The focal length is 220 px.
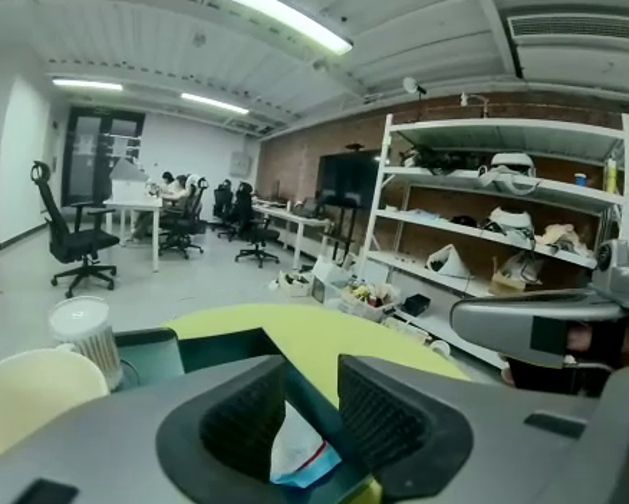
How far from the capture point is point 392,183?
8.824 feet

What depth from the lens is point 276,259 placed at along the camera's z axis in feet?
11.53

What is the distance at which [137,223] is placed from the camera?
3.28 meters

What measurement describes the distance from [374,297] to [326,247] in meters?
1.84

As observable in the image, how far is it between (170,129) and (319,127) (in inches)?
150.71

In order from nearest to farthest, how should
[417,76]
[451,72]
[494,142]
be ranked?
[494,142]
[451,72]
[417,76]

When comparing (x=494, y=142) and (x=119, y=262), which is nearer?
(x=494, y=142)

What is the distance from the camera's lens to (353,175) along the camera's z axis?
2727mm

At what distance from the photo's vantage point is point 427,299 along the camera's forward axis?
1.94 meters

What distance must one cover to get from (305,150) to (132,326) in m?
4.22

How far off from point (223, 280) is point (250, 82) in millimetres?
3513

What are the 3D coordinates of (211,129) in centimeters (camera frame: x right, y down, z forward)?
(-273.7, -327.3, 508.1)

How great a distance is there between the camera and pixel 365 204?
2618 millimetres

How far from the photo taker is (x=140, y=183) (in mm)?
1928

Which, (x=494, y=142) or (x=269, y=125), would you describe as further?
(x=269, y=125)

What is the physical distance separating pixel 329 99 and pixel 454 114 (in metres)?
2.44

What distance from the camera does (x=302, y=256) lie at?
165.62 inches

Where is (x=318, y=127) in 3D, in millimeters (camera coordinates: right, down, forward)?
(76, -2511, 4037)

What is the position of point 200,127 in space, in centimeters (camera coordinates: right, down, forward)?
(-299.2, -329.4, 489.9)

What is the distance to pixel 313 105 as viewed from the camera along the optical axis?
4.02 m

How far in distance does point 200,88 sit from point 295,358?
4.92m

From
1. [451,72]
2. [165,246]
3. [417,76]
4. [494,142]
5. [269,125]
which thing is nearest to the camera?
[494,142]

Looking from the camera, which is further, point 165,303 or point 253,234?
point 253,234
